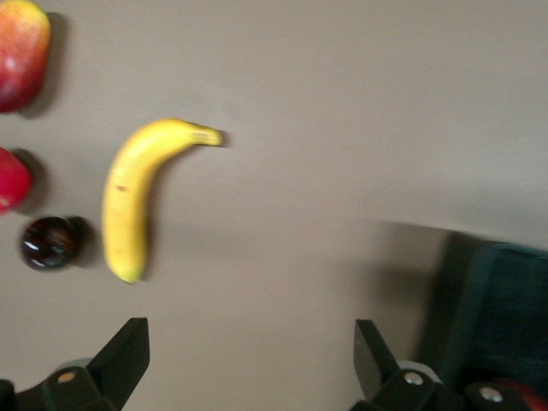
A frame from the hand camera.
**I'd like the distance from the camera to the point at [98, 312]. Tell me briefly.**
That's 16.3 inches.

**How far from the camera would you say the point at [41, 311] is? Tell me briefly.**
It's roughly 16.8 inches from the lens.

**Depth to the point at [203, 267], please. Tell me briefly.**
About 15.2 inches.

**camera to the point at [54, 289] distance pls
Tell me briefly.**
Somewhere near 16.6 inches.

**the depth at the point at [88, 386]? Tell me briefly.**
3.9 inches.

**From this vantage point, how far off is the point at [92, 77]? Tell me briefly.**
Its depth is about 15.0 inches.

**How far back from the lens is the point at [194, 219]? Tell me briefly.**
That's 15.0 inches.

